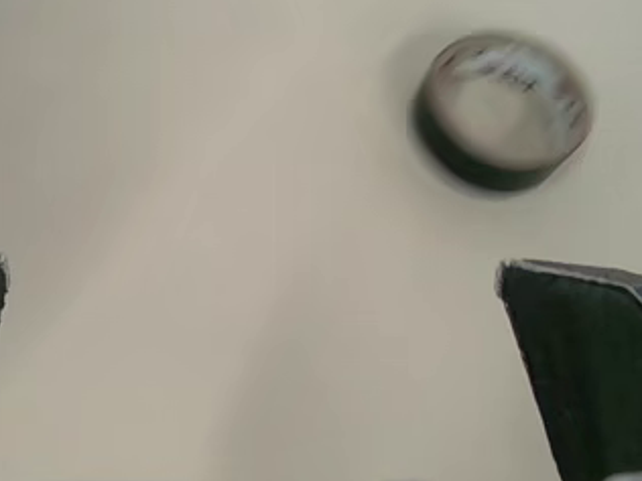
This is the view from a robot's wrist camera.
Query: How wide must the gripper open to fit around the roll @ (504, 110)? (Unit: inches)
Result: 2.0 inches
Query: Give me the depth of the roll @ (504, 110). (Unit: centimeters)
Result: 25.7 centimeters
